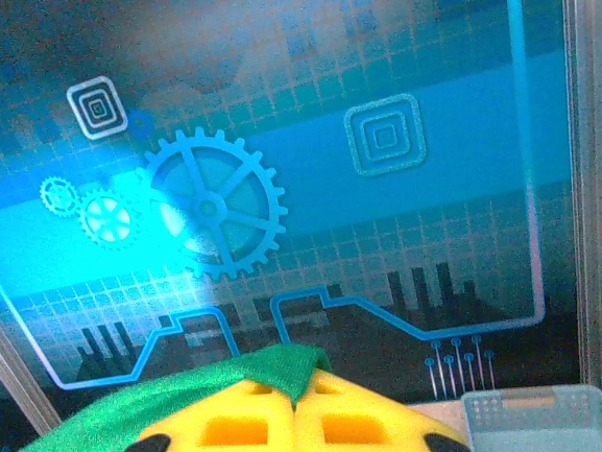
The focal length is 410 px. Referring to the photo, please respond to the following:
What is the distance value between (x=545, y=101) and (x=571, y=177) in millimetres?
127

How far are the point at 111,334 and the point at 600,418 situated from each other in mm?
919

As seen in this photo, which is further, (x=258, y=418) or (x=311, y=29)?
(x=311, y=29)

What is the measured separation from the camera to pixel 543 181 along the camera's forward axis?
64.0 cm

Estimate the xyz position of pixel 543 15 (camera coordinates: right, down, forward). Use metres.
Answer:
(0.324, -0.283, 0.559)

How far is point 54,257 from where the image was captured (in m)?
0.813

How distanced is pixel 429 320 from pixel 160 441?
2.495 ft

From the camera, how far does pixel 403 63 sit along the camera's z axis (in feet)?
1.986

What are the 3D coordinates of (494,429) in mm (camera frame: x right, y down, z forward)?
(336, 354, 704)

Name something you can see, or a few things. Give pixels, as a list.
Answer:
- white mesh basket (538,431)

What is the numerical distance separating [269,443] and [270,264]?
0.703 m

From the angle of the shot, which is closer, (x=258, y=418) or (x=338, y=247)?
(x=258, y=418)

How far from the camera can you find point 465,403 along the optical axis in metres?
0.692

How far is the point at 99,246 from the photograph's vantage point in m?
0.792

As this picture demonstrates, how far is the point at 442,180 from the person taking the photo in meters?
0.661

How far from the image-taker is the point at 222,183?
713mm

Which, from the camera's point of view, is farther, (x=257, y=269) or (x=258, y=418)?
(x=257, y=269)

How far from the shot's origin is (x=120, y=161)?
720 mm
